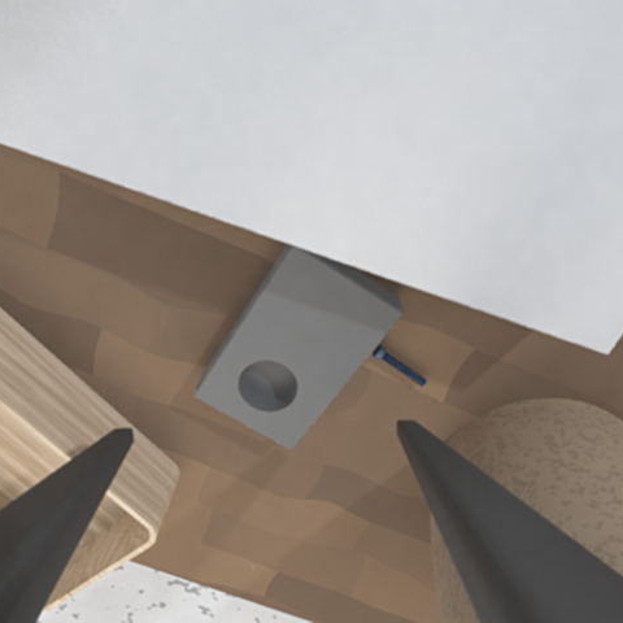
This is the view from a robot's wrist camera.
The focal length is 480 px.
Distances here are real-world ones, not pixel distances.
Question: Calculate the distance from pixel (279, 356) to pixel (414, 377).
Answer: 5cm

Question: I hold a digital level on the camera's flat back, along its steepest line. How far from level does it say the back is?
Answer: 23 degrees

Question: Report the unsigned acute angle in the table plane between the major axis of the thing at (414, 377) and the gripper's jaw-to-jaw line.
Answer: 37 degrees

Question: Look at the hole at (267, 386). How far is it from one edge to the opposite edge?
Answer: 2cm

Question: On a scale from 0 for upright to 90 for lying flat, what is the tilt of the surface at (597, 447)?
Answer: 7 degrees

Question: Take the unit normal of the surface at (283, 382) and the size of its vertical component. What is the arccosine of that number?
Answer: 0 degrees

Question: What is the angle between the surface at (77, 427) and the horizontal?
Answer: 90 degrees

